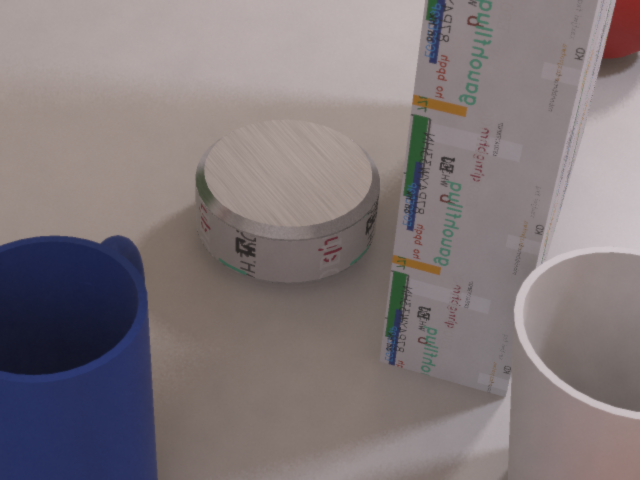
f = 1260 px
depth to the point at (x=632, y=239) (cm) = 60.7
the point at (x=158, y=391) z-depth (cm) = 52.1
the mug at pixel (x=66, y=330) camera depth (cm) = 45.2
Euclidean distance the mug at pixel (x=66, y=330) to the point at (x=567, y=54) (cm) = 20.0
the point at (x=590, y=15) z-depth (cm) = 40.2
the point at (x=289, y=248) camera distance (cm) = 55.1
